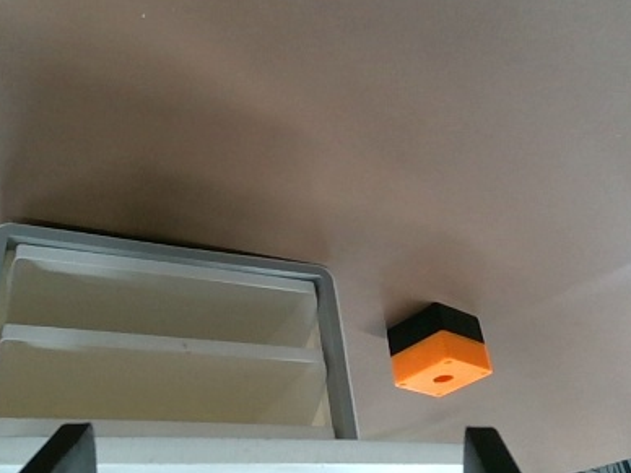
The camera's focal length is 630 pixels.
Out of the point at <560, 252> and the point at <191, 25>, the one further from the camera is the point at <560, 252>.
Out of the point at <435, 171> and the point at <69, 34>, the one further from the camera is the point at <435, 171>.
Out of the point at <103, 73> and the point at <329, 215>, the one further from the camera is the point at <329, 215>.
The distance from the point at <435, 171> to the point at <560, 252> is 19.1 centimeters.
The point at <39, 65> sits 37.0 centimeters from the camera.
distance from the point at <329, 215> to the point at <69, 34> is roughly 24.1 centimeters
